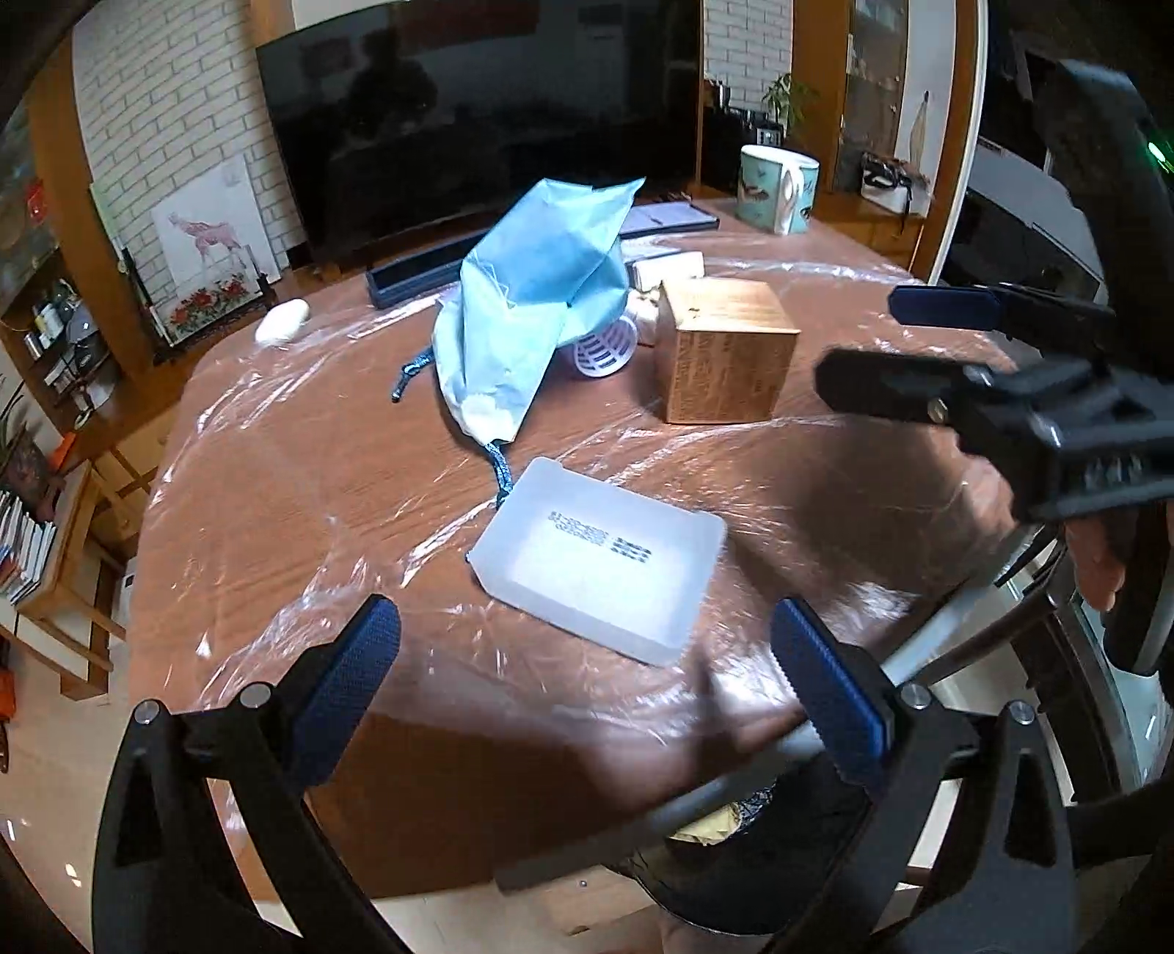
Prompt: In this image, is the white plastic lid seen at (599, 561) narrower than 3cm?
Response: No

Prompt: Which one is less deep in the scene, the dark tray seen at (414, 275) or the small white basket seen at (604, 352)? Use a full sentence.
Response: Between the dark tray seen at (414, 275) and the small white basket seen at (604, 352), the one that comes first in depth is the small white basket.

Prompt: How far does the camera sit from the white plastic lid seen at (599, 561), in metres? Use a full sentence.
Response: Along the camera's viewing axis, the white plastic lid seen at (599, 561) is 0.149m out.

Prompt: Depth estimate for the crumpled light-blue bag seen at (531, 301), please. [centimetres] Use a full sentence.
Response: The camera is separated from the crumpled light-blue bag seen at (531, 301) by 18.3cm.

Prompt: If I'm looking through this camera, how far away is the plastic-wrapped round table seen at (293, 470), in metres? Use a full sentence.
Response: The camera is separated from the plastic-wrapped round table seen at (293, 470) by 0.215m.

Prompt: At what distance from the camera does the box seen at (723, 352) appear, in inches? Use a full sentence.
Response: From the lens, the box seen at (723, 352) is about 7.2in away.

